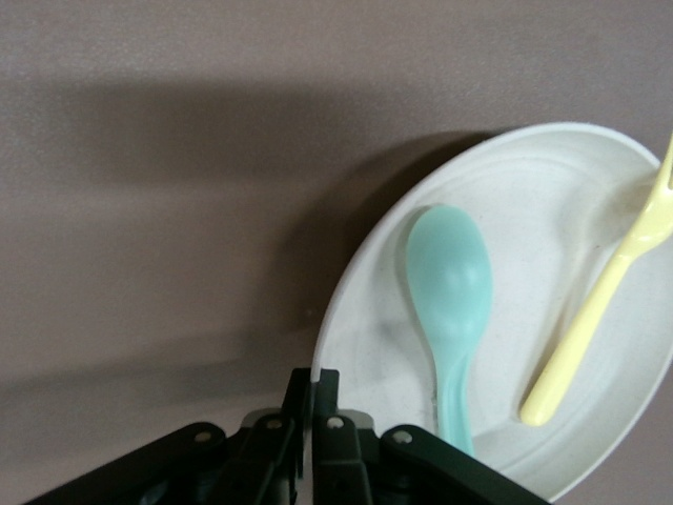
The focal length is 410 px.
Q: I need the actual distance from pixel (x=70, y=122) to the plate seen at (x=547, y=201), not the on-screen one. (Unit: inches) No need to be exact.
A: It comes to 7 inches.
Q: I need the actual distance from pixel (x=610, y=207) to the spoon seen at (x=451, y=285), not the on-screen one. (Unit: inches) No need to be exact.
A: It comes to 4 inches.
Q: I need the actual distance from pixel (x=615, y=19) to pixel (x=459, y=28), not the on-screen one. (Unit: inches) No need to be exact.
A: It comes to 3 inches.
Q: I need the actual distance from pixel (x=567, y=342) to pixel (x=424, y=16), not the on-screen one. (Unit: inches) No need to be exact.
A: It comes to 6 inches.
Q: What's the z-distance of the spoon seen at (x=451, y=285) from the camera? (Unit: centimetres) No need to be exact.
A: Around 15 centimetres.
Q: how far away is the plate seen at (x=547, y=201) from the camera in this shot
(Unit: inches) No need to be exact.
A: That's 7 inches.
